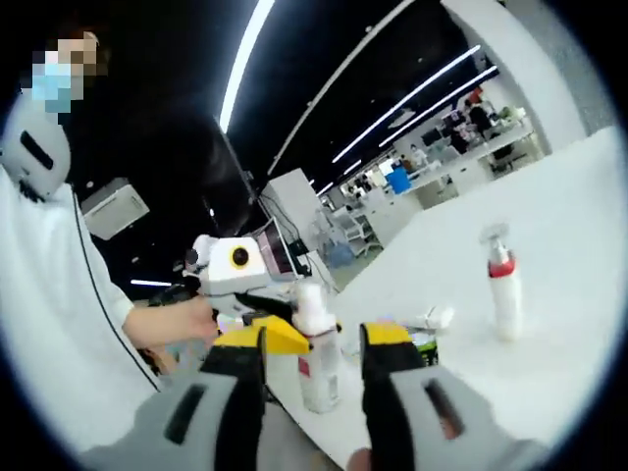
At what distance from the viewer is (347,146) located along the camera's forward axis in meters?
5.064

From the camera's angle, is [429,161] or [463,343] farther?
[429,161]

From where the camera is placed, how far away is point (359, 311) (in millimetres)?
541

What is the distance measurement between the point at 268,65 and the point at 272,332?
2618 millimetres

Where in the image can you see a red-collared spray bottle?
(504, 293)

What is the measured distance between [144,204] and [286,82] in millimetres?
2529

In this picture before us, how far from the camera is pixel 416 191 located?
2785mm

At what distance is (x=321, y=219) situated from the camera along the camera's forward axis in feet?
14.283

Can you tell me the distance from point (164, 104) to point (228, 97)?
76.7 cm

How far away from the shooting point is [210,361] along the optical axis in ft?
0.219

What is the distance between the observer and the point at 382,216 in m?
2.961

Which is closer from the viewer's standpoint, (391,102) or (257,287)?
(257,287)

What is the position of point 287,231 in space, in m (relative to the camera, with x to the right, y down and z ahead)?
(-0.643, -0.082, 5.160)

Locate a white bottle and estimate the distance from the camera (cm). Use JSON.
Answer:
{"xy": [318, 355], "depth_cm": 13.1}

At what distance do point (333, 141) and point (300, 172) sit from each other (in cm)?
118.8

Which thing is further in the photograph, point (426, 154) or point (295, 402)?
point (426, 154)

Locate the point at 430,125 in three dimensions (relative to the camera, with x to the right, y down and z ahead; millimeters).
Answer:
(3123, -2900, 4233)

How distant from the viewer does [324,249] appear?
14.538 feet

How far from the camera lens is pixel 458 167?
5.763ft
